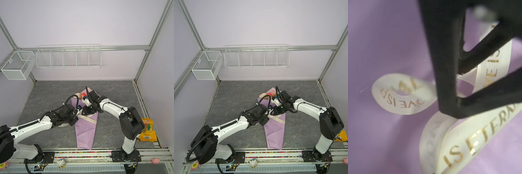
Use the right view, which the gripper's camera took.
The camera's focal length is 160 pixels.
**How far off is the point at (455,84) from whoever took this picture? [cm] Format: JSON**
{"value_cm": 6.4}

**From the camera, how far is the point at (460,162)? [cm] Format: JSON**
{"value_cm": 7.7}

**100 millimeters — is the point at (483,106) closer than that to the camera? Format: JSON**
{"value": true}

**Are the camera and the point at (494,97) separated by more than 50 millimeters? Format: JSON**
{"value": true}

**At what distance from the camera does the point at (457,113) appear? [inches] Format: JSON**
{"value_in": 3.3}

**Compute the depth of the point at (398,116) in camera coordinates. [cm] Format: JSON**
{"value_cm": 14.1}

